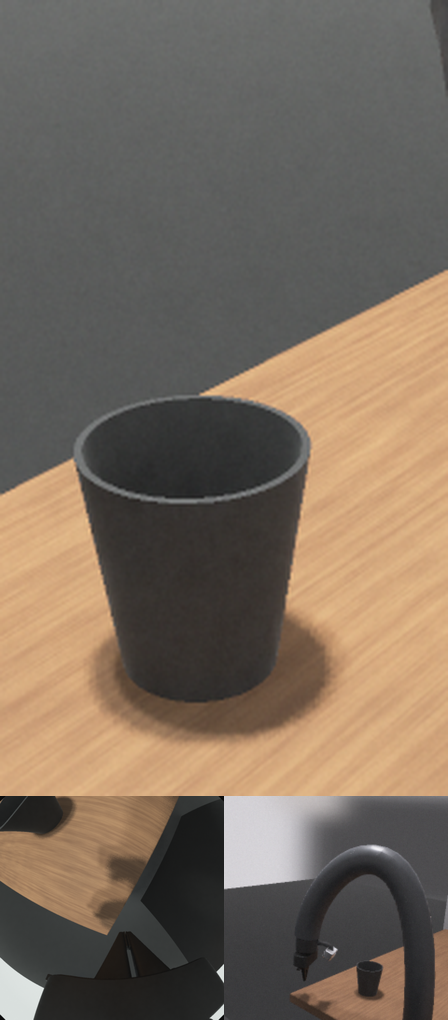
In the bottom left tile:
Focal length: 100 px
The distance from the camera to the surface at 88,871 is 13.3 centimeters.
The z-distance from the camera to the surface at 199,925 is 25.0 centimeters.
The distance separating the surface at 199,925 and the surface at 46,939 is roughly 143.7 centimeters.
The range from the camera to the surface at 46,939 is 100.4 centimeters.
